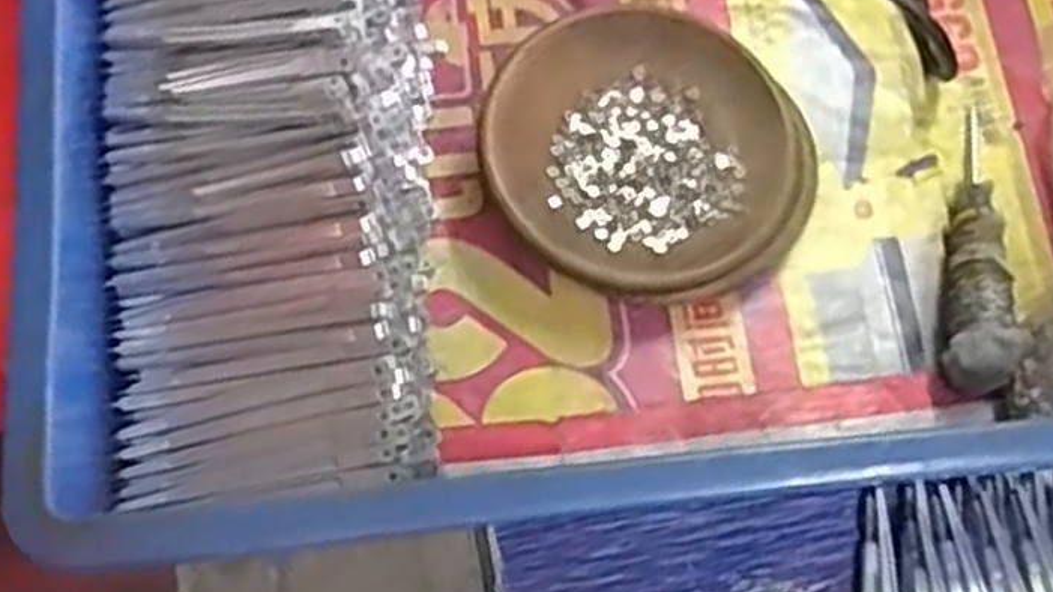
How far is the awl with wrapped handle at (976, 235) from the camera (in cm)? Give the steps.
Opposite edges: (973, 106), (973, 399)
Actual span ≈ 11.2 cm
Apparent span = 399 − 106 = 293 px
Focal length ≈ 1130 px
Distance from the camera = focal length × actual span / apparent span = 1130 × 11.2 / 293 = 43.2 cm
